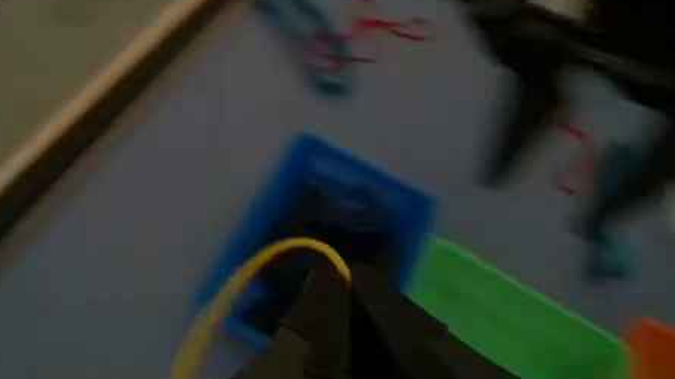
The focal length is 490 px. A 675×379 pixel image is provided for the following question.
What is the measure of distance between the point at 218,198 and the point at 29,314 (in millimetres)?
150

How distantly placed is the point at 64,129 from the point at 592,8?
0.35 meters

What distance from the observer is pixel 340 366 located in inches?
2.49

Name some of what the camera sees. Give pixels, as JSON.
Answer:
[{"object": "yellow rubber band", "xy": [258, 258]}]

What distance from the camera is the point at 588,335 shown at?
1.127 feet

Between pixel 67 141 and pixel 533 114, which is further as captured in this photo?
pixel 67 141

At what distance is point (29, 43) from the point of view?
4.664ft

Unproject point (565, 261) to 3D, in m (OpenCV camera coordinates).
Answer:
(0.198, 0.063, 0.435)

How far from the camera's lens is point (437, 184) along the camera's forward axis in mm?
441

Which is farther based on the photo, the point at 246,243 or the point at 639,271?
the point at 639,271

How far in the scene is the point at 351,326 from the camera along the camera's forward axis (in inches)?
3.12

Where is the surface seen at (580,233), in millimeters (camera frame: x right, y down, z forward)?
(220, 40, 455)

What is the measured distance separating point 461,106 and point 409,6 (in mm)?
141

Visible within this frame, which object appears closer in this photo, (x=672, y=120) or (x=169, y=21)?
(x=672, y=120)

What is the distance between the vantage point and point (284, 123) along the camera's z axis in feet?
1.42

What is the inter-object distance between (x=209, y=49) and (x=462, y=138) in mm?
254

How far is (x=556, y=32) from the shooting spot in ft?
0.81

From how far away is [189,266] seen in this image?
13.51 inches
